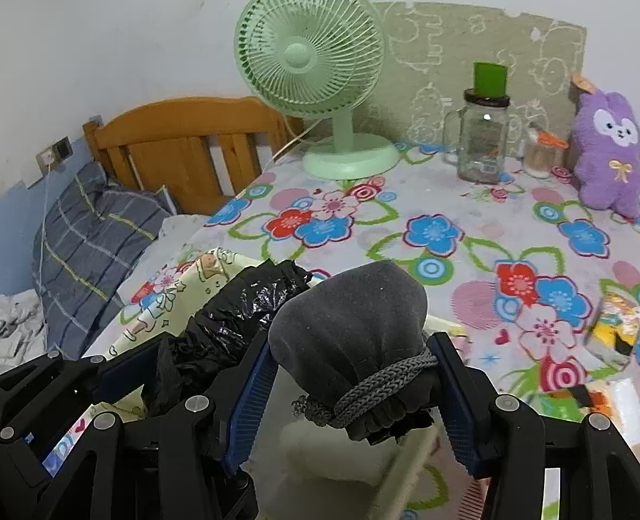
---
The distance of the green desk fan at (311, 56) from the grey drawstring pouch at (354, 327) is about 38.4cm.
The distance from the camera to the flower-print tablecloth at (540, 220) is 37.3cm.
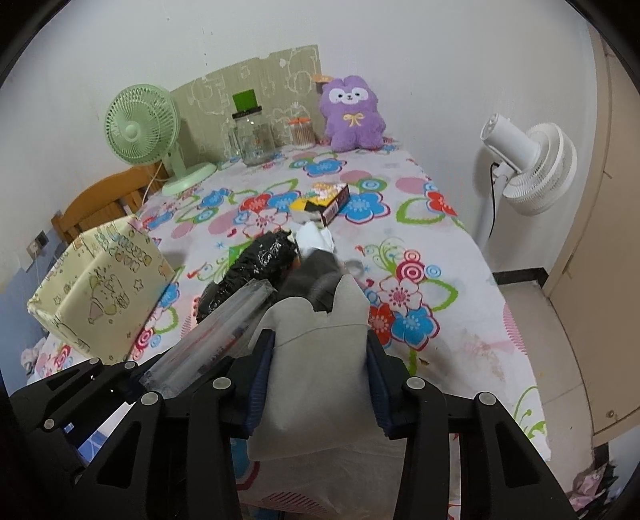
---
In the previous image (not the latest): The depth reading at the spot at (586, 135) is 36.6cm.
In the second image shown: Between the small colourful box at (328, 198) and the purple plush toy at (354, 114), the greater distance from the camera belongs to the purple plush toy.
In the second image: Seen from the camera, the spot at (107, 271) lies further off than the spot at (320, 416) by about 9.3cm.
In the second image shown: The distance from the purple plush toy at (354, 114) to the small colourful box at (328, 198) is 30.8cm.
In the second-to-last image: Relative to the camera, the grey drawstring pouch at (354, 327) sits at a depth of 10.0cm.
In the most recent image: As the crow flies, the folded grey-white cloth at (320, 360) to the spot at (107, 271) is 22.8cm.
